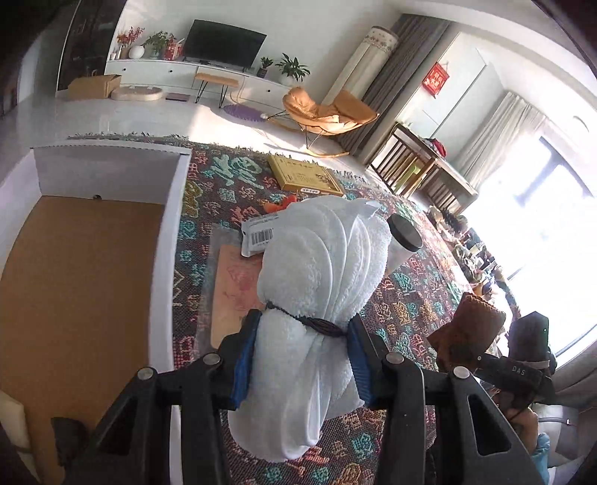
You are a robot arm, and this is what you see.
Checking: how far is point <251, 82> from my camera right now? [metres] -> 2.014
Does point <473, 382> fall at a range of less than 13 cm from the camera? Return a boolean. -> true
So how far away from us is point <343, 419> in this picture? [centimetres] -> 24.3
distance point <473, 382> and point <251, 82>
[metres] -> 2.883
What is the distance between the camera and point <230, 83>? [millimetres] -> 1789
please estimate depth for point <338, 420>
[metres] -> 0.240
